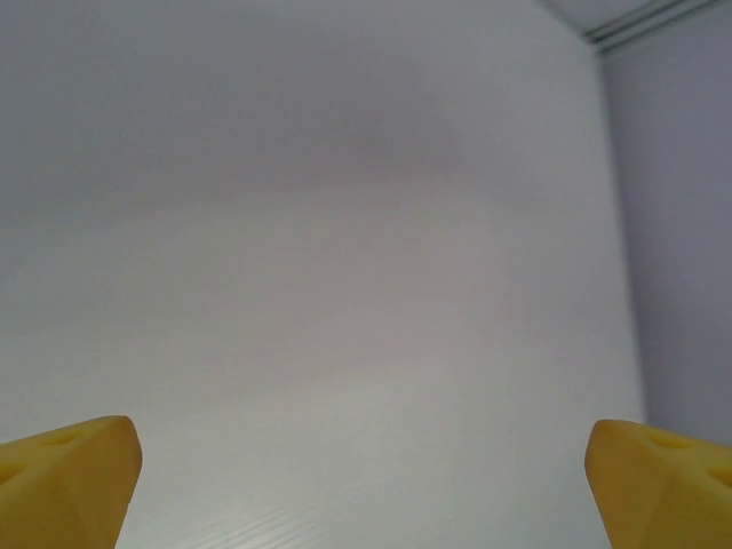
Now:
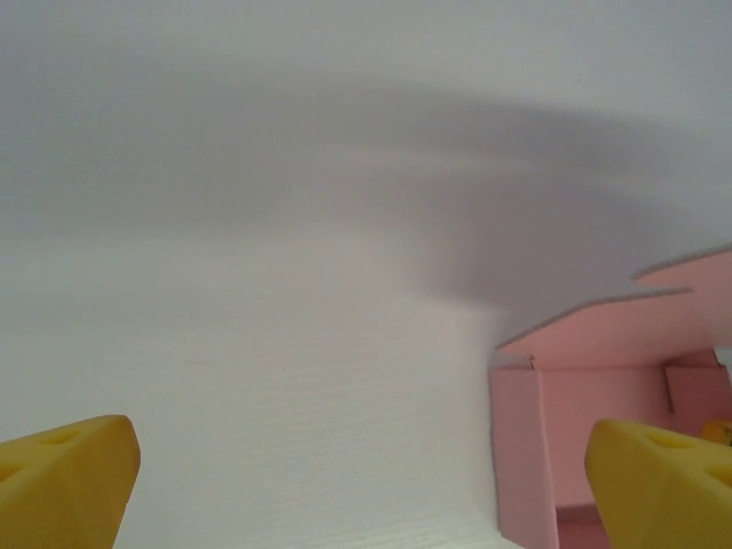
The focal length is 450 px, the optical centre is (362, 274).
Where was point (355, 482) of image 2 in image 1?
out of view
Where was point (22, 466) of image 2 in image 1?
on the gripper
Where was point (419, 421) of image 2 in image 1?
[171, 484]
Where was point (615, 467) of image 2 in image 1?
on the gripper
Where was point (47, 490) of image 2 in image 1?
on the gripper
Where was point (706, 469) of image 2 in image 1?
on the gripper
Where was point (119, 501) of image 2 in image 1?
on the gripper
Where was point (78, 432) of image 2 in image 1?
on the gripper
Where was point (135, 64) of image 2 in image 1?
out of view
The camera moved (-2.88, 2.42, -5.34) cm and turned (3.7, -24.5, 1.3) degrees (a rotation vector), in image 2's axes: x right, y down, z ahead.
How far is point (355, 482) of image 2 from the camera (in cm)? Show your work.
Match in image 1: out of view, so can't triangulate
Estimated depth ≈ 25.8 cm
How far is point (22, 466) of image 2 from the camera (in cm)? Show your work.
Match in image 1: it moves with the camera, so can't triangulate
Estimated depth ≈ 7.0 cm
